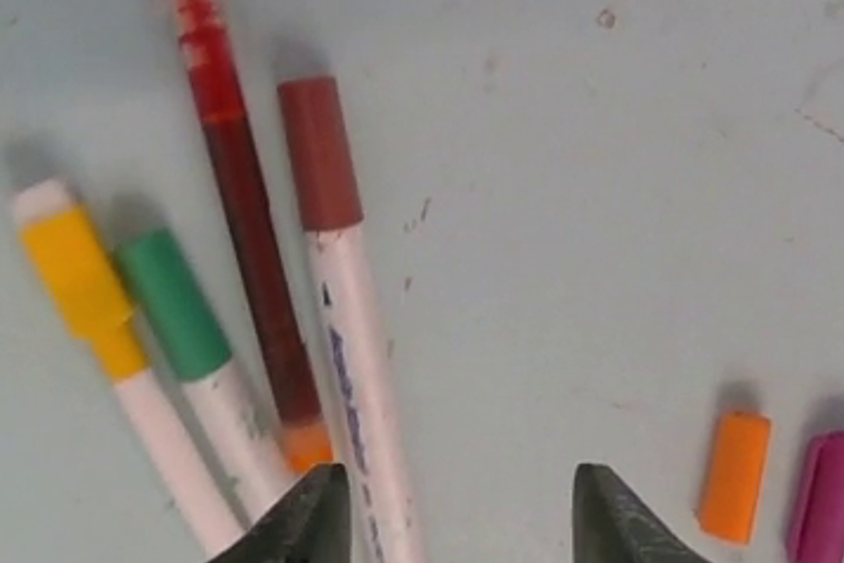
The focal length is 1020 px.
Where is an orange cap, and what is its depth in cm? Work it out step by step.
Position in the image: (738, 457)
Opposite edges: (722, 538), (745, 415)
Apparent size = √((745 - 722)² + (538 - 415)²) = 125 px
True size ≈ 3.1 cm
Depth = focal length · true size / apparent size = 1020 · 3.1 / 125 = 25.3 cm
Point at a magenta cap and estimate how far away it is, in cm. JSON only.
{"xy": [842, 450], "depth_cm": 24.6}
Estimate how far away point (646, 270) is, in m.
0.234
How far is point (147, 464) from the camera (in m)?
0.219
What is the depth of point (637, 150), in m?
0.226
